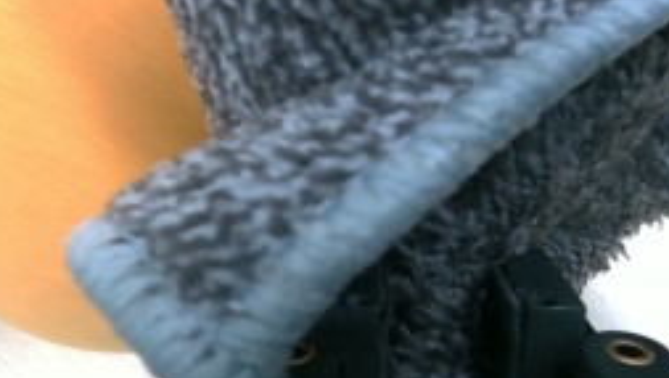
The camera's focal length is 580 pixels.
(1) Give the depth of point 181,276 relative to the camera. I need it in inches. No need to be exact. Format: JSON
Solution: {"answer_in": 2}
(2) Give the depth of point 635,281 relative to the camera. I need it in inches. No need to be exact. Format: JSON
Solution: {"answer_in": 6}
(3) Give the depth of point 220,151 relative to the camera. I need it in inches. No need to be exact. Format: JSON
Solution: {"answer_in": 3}
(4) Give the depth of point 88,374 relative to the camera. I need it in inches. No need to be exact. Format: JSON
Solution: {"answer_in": 6}
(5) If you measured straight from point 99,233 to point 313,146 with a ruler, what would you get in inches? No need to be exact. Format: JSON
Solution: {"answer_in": 1}
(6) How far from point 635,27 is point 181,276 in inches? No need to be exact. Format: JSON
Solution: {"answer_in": 2}
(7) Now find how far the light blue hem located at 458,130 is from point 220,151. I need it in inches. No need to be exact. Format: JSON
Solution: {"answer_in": 1}
